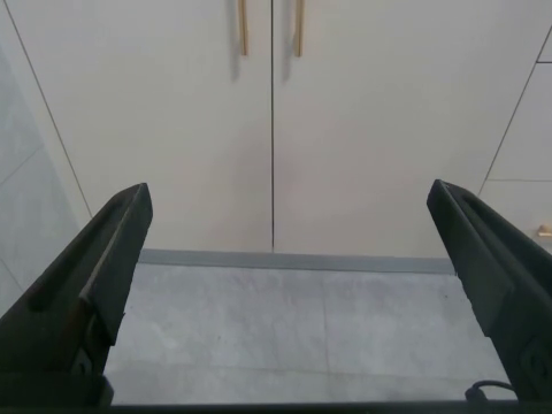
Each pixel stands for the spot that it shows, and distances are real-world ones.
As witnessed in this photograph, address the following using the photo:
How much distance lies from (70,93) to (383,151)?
1.883 ft

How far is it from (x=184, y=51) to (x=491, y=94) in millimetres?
508

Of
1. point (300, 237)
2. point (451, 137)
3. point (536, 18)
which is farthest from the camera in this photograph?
point (300, 237)

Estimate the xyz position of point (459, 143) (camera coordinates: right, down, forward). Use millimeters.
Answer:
(334, -117, 693)

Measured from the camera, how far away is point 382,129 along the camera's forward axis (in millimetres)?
677

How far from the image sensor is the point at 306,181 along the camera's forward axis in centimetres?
76.3

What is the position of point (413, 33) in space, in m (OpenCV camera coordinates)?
(0.206, -0.259, 0.568)

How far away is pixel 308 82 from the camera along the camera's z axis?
2.043 ft

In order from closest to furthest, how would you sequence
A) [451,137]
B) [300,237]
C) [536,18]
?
[536,18]
[451,137]
[300,237]

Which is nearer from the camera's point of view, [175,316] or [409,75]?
[409,75]

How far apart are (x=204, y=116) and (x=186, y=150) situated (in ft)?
0.274

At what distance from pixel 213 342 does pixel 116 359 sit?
0.224 m

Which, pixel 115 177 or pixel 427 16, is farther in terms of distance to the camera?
pixel 115 177

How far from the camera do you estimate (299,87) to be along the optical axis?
0.629 metres

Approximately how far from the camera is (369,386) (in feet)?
2.606

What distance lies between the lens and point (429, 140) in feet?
2.267

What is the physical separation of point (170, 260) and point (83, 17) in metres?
0.642

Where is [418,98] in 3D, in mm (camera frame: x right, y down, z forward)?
(238, -183, 637)

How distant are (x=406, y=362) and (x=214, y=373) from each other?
42.8cm

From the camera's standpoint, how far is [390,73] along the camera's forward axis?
0.609 metres

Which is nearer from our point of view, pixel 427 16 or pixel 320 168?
pixel 427 16

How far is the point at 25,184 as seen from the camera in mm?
673

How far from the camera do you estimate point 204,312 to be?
0.944 m
